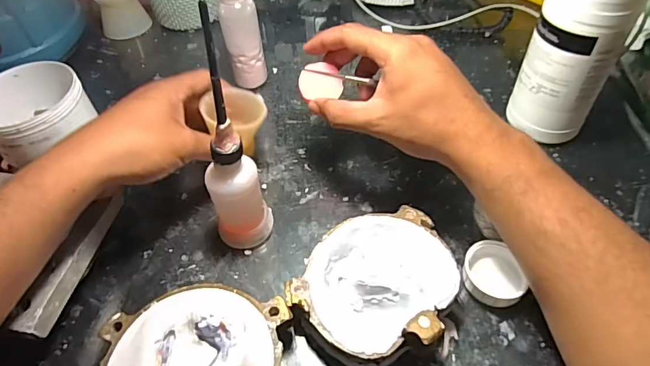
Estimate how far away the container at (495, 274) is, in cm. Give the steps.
Edge pixels: (473, 244), (511, 306)
Real size: about 5.3 cm
Apparent size = sqrt((511 - 473)^2 + (306 - 244)^2) = 73 px
Focal length: about 440 px
Distance from the camera = focal length * real size / apparent size = 440 * 5.3 / 73 = 31.9 cm
